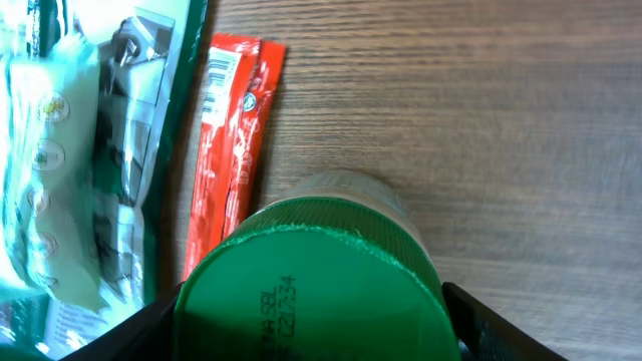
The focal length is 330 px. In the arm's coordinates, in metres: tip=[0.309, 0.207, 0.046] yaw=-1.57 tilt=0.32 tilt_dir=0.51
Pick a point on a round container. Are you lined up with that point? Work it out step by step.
Round container: pixel (315, 289)
Spot straight below the gripper: (317, 299)
Offset right in the image ≈ 0.003 m
Offset up in the image ≈ 0.017 m
Image right, in the arm's axes = (cos(yaw), sin(yaw)) = (cos(-1.57), sin(-1.57)) = (0.001, -1.000)
Image up, in the arm's axes = (-sin(yaw), cos(yaw)) = (1.000, 0.001)
Move = offset right × image right + offset up × image up = 0.003 × (0.001, -1.000) + 0.017 × (1.000, 0.001) = (0.017, -0.003) m
Target = tip + move = (0.309, 0.207) + (0.017, -0.003) = (0.326, 0.204) m
Distance to move = √(0.017² + (-0.003)²) = 0.017 m
Lined up (within 0.02 m)? 0.017 < 0.02, so yes
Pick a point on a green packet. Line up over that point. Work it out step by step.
Green packet: pixel (143, 35)
Spot straight below the gripper: (317, 299)
Offset right in the image ≈ -0.084 m
Offset up in the image ≈ 0.089 m
Image right, in the arm's axes = (cos(yaw), sin(yaw)) = (cos(-1.57), sin(-1.57)) = (0.001, -1.000)
Image up, in the arm's axes = (-sin(yaw), cos(yaw)) = (1.000, 0.001)
Move = offset right × image right + offset up × image up = -0.084 × (0.001, -1.000) + 0.089 × (1.000, 0.001) = (0.089, 0.084) m
Target = tip + move = (0.309, 0.207) + (0.089, 0.084) = (0.398, 0.291) m
Distance to move = √(0.089² + 0.084²) = 0.122 m
Already lined up (within 0.02 m)? 0.122 ≥ 0.02, so no
